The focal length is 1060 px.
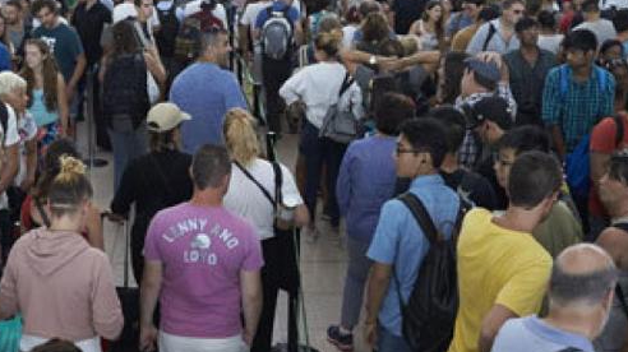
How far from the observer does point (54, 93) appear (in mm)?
7379

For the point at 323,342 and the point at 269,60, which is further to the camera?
the point at 269,60

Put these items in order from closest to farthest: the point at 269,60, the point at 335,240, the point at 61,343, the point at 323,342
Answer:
the point at 61,343
the point at 323,342
the point at 335,240
the point at 269,60

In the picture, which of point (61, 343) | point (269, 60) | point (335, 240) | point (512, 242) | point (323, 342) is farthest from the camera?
point (269, 60)

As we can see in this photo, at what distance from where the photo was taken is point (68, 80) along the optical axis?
9.14 metres

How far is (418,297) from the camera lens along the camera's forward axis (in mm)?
4268

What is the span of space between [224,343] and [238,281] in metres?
0.28

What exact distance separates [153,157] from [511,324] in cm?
233

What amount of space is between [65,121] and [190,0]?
157 inches

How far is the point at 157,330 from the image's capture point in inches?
180

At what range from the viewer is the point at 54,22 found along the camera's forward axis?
9.02m

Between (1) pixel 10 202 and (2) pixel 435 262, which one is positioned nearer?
(2) pixel 435 262

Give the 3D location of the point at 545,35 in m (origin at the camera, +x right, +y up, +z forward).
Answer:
(1.78, 1.09, 8.56)

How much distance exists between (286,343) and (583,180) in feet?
6.78

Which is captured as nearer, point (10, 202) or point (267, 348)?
point (267, 348)

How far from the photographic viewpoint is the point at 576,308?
3006 millimetres

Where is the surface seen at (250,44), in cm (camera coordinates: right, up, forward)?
(-71, 149, 1198)

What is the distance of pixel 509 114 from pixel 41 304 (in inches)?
119

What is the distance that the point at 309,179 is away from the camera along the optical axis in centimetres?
789

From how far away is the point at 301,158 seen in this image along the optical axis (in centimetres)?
792

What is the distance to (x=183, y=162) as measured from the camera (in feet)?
16.5

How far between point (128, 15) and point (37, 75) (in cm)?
336

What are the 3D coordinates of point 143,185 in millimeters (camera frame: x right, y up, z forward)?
(-803, -45, 4971)
